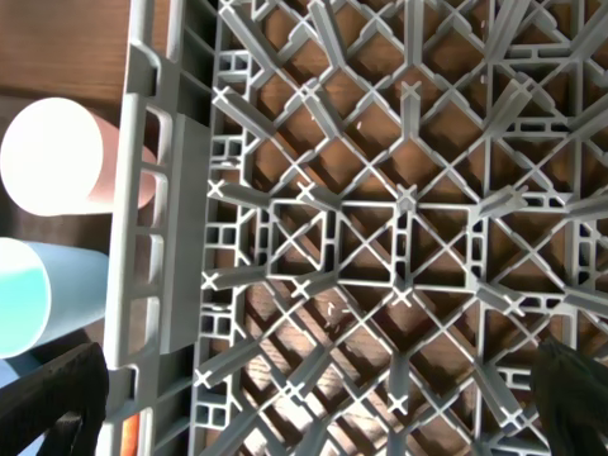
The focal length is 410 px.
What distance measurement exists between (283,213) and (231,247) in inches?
1.82

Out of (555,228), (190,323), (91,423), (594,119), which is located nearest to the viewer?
(91,423)

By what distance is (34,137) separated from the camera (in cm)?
27.5

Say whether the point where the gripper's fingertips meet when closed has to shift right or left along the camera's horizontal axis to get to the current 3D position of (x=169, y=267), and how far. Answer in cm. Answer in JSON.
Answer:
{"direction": "left", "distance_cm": 9.4}

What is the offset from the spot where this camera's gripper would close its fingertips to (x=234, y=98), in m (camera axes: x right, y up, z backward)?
(-0.044, 0.110, -0.147)

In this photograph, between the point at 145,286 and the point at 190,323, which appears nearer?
the point at 145,286

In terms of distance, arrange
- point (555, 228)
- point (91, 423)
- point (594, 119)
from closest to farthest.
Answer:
point (91, 423) < point (594, 119) < point (555, 228)

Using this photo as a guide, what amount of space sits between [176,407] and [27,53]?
347 mm

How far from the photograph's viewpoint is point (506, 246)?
27.0 centimetres

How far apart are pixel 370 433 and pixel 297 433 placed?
0.180 ft

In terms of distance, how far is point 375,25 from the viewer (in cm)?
29.2

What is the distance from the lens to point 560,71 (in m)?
0.260

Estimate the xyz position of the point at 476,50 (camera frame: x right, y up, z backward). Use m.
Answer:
(0.121, 0.124, -0.279)

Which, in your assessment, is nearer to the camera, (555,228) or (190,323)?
(555,228)

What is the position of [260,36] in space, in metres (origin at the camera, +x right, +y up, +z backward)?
(-0.029, 0.128, -0.275)

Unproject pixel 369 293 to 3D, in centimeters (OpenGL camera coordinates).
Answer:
(4.7, -4.6, -29.2)

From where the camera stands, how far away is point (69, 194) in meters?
0.265

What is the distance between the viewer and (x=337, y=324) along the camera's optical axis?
0.301 meters

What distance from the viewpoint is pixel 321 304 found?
304 mm

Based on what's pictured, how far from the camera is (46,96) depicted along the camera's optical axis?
1.252ft

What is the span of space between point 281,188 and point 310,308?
92 millimetres

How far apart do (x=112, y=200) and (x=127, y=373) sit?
11.2 centimetres

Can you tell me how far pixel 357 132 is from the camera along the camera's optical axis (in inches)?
11.85

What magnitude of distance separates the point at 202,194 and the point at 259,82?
0.316 ft

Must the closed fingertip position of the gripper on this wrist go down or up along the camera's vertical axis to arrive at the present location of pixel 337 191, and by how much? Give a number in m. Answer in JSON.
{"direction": "up", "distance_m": 0.061}

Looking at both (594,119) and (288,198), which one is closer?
(594,119)

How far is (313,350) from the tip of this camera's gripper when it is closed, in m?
0.201
